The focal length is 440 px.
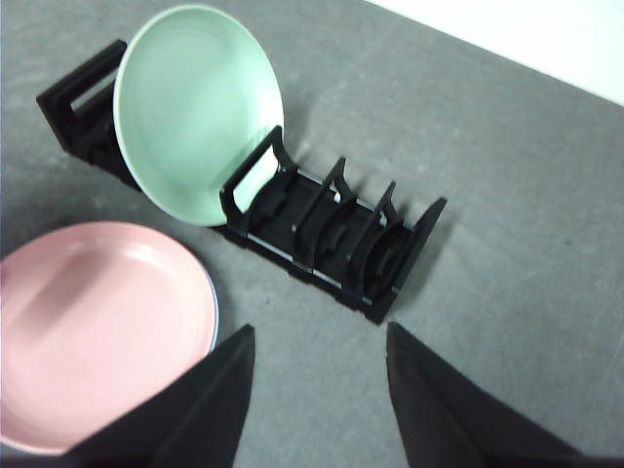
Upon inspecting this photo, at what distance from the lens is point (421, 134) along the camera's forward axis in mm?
577

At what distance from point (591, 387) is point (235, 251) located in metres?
0.374

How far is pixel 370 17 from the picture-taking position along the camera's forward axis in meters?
0.700

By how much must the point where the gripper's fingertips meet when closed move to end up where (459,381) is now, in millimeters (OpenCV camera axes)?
(27, 0, -36)

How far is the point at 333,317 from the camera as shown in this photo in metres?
0.434

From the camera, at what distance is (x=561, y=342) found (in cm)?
44.4

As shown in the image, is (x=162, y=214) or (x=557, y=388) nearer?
(x=557, y=388)

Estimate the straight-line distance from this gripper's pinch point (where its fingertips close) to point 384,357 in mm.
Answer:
314

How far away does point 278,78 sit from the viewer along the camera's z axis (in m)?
0.604

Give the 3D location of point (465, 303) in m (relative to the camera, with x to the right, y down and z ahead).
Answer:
(0.151, 0.074, 0.456)

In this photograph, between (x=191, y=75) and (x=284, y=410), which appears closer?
(x=284, y=410)

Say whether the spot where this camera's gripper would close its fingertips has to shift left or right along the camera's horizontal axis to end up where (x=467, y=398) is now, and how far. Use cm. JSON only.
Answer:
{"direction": "right", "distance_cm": 2.6}

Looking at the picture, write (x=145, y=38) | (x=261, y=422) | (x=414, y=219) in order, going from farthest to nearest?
(x=414, y=219), (x=261, y=422), (x=145, y=38)

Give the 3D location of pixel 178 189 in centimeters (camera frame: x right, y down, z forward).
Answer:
(-13.4, -4.1, 41.8)

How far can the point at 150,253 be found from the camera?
43.9cm

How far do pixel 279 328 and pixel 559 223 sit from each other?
1.154 ft

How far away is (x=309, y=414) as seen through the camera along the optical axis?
15.15 inches

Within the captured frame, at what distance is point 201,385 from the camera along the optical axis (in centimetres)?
8.7

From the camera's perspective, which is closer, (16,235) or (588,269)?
(16,235)

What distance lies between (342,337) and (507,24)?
530 millimetres

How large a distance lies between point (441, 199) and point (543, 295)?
0.161 metres

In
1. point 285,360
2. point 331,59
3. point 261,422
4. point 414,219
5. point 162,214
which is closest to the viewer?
point 261,422

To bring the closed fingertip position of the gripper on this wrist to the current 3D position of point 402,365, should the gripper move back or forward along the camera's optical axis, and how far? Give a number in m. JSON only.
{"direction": "back", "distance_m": 0.022}

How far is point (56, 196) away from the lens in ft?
1.544

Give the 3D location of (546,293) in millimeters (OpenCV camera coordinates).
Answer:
(242, 66, 471)

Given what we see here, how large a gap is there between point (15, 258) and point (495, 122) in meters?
0.581

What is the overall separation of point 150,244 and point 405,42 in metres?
0.487
